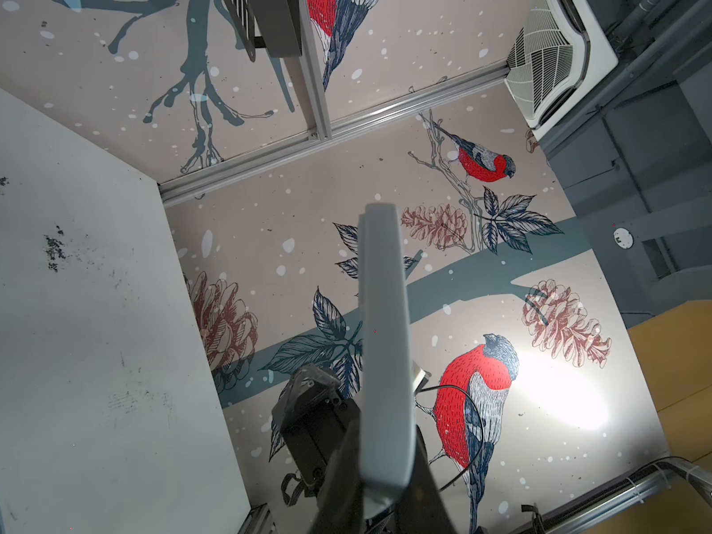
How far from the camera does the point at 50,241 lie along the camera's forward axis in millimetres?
424

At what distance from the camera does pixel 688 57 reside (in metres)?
1.458

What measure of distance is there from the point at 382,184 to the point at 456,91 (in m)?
0.320

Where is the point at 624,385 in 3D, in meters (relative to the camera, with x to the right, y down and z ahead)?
(0.653, 0.269, 0.685)

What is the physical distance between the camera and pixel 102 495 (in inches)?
14.71

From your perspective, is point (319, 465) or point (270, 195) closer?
point (319, 465)

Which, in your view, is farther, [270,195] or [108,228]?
[270,195]

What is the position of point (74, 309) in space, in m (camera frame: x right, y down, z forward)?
(-0.366, 0.052, 0.423)

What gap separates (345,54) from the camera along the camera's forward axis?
23.71 inches

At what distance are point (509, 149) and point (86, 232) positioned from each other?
2.932 feet

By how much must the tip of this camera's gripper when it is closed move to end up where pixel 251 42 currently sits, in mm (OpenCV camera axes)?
(-127, -292, 257)

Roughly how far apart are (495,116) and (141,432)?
0.971 m

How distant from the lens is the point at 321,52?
1.894ft

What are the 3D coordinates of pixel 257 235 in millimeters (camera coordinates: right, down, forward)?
(-243, -76, 775)

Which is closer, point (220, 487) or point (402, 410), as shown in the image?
point (402, 410)

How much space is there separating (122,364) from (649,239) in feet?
9.194

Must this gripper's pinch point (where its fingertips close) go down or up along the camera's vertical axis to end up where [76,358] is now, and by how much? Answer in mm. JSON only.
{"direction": "down", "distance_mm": 57}

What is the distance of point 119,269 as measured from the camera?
1.710 ft

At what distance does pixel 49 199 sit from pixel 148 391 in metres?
0.290

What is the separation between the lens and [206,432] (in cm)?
59.1

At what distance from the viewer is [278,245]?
0.767 meters

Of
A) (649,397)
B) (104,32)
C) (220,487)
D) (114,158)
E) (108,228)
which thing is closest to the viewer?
(104,32)

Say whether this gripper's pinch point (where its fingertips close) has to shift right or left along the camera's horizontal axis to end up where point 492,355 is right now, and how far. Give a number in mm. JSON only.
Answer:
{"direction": "right", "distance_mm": 323}

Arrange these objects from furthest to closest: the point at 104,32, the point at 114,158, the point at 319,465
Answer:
the point at 114,158, the point at 104,32, the point at 319,465

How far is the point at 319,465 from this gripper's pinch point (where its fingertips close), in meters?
0.201

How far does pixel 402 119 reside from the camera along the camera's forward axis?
80.4 cm

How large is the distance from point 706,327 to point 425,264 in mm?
1441
